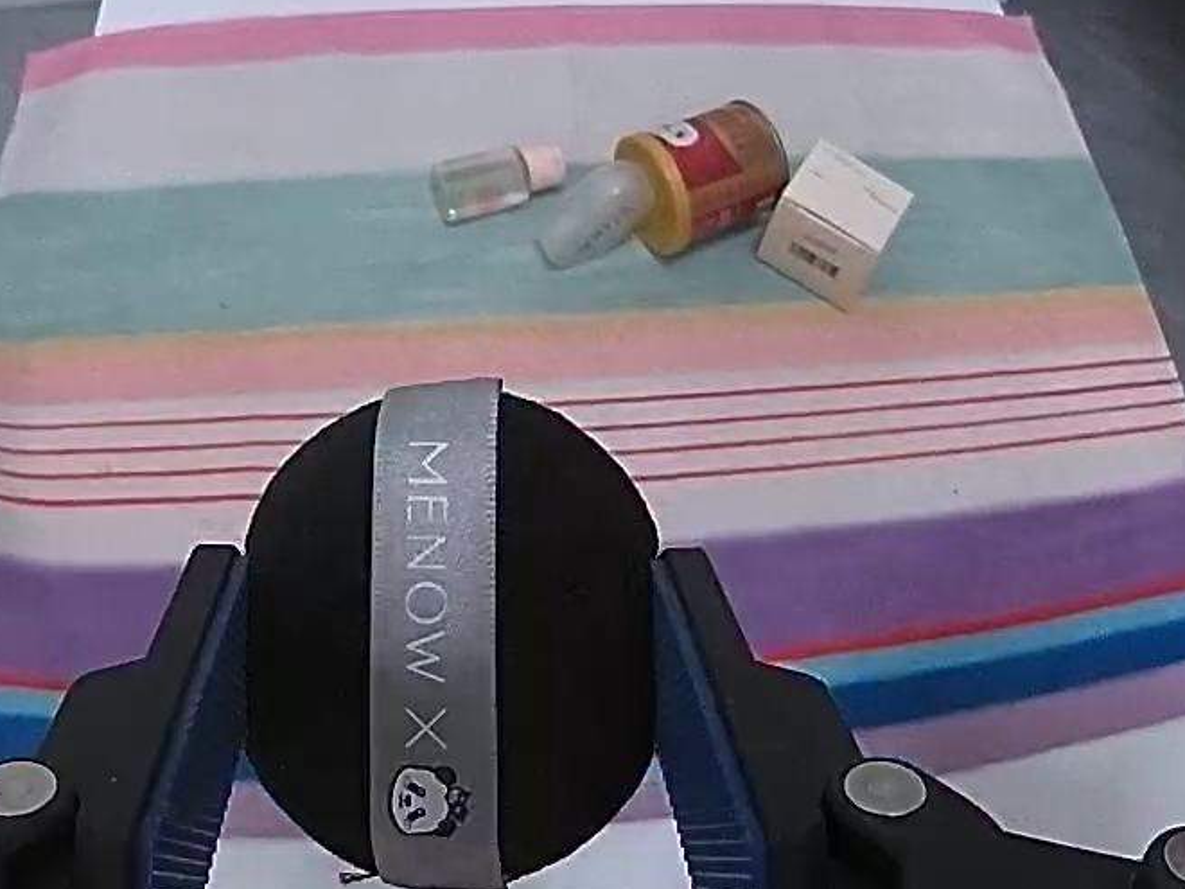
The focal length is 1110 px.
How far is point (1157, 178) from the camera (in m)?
1.104
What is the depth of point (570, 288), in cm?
49.7
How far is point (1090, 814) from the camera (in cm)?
36.1
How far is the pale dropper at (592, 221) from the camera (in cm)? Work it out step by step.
Physical size: about 5.7 cm
Edge pixels: (563, 270), (628, 162)
Size in the image = sqrt((628 - 563)^2 + (270 - 162)^2) = 126 px
Depth = focal length * physical size / size in the image = 1110 * 5.7 / 126 = 50.2 cm
